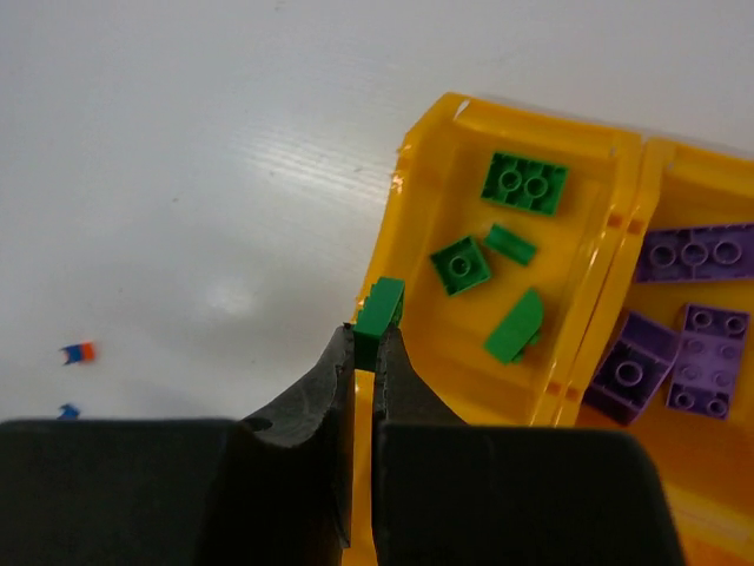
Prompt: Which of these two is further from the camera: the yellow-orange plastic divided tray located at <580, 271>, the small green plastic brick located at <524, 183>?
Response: The small green plastic brick

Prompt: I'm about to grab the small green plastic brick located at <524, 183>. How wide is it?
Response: About 3.0 cm

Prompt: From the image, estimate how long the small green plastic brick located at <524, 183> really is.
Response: About 4.6 cm

